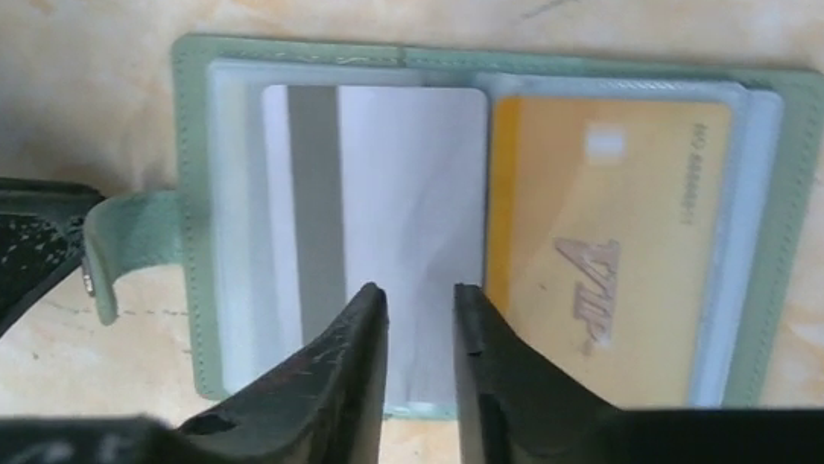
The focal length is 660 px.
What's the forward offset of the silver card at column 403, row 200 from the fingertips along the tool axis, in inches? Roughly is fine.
The silver card at column 403, row 200 is 1 inch ahead.
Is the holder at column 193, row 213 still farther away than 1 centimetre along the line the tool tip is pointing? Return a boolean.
true
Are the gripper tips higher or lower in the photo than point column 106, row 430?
In the photo, the gripper tips appear higher than point column 106, row 430.
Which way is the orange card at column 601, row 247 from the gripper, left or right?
Going by the photo, right.
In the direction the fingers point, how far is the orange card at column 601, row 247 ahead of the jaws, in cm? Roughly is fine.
2 centimetres.
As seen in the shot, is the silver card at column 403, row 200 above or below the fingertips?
In the shot, the silver card at column 403, row 200 is above the fingertips.
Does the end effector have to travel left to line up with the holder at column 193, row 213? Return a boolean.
true
